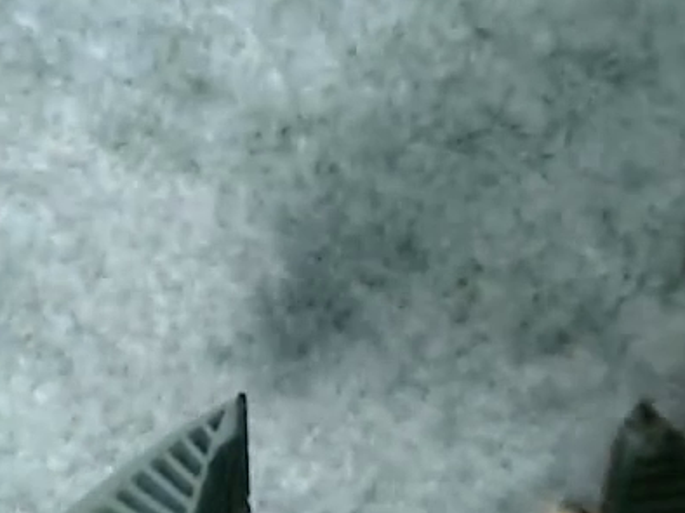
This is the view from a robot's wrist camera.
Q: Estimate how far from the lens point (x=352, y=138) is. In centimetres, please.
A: 11.3 cm
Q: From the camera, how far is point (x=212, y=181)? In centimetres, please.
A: 11.4 cm
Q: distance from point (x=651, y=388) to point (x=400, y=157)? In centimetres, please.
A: 5.6 cm
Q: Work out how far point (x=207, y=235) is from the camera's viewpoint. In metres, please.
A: 0.117 m
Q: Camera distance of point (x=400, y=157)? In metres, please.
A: 0.114 m
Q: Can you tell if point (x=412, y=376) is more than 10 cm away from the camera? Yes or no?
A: yes
